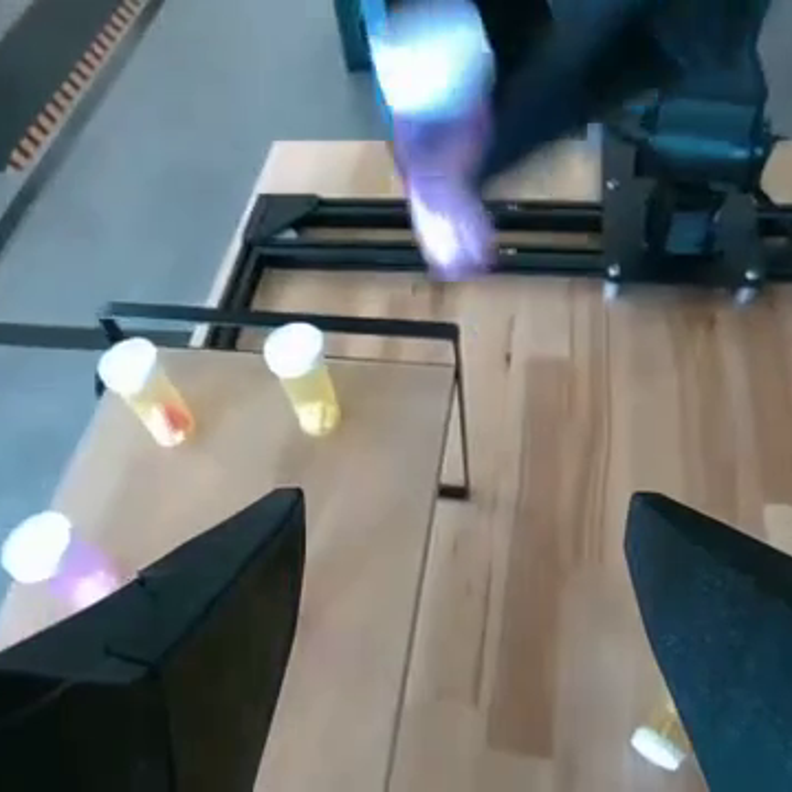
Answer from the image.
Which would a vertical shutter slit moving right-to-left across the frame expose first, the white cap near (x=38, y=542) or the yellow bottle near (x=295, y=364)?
the yellow bottle

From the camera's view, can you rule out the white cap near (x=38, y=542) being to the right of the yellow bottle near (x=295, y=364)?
yes

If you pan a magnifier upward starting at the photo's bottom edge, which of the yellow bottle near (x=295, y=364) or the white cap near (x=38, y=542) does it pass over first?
the white cap

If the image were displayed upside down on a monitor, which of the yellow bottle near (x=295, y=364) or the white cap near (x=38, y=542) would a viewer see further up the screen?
the white cap

